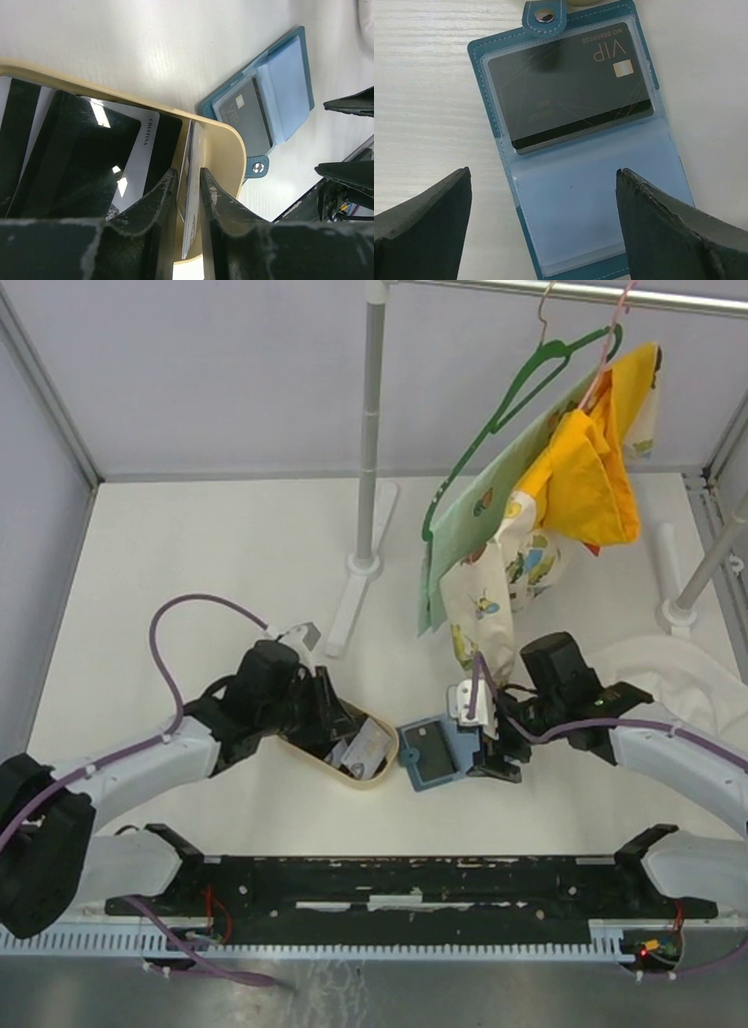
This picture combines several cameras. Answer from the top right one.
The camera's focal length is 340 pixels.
What's the forward offset of the snap button located at (549, 17) from the fingertips along the tool axis? Report lengths in centimetres. Number only. Answer: 8.7
How much approach distance remains between the fingertips and the card holder located at (584, 206)? Report lengths in centimetres. Number only. Answer: 0.9
Need to know: does aligning with the card holder located at (584, 206) require a leftward move of the jaws? Answer: nope
How far left or right of the fingertips is the snap button located at (549, 17)? Report lengths in centimetres. Answer: right 0.3
